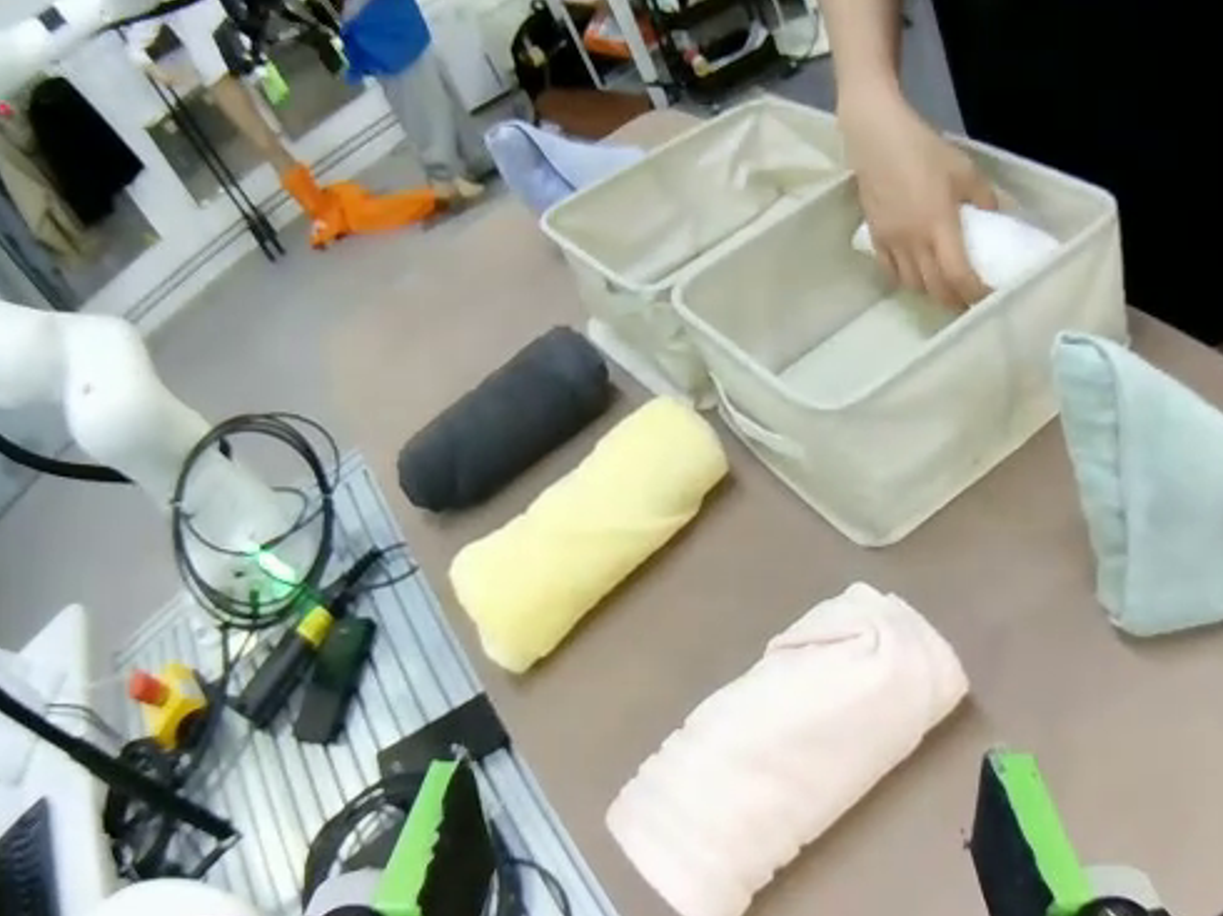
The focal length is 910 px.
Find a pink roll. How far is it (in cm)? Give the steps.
Location: (789, 752)
Edges: (646, 881), (922, 617)
Size in the image = sqrt((922 - 646)**2 + (881 - 617)**2) = 382 px
True size ~ 21.4 cm
Distance = focal length * true size / size in the image = 910 * 21.4 / 382 = 51.0 cm
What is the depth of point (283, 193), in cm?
386.0
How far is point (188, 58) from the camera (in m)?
3.156
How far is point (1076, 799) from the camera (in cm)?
47.7
